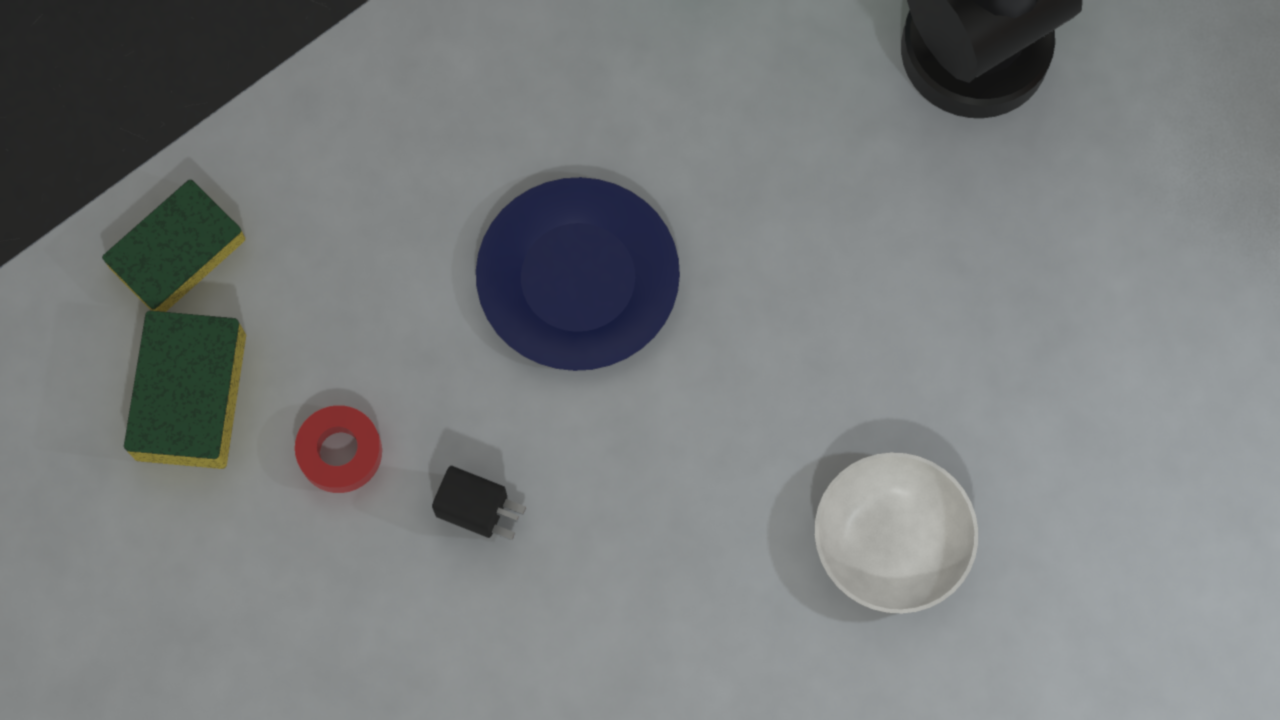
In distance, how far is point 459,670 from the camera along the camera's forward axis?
165.4cm

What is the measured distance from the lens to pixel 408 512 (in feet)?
5.541

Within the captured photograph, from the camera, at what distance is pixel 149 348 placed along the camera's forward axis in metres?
1.685

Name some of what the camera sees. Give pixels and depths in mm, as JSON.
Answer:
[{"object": "plate", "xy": [577, 274], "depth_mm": 1741}, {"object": "sponge", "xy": [174, 247], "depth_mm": 1722}]

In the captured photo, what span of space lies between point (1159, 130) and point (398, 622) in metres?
0.743

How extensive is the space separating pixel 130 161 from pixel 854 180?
3.695 ft

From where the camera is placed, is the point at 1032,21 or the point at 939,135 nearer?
the point at 1032,21

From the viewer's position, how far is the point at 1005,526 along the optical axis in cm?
168.7

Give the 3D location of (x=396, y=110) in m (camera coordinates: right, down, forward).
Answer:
(-0.203, -0.208, 1.785)

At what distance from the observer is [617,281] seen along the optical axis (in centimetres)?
173.9

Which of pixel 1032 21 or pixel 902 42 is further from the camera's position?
pixel 902 42

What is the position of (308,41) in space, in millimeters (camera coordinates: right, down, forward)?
(-404, -388, 2615)

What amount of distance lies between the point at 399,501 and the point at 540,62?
0.391 meters

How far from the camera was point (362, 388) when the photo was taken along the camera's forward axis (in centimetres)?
171.7

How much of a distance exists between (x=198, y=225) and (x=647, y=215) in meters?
0.362

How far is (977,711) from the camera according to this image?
1646 millimetres

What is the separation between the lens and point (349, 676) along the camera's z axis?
65.04 inches
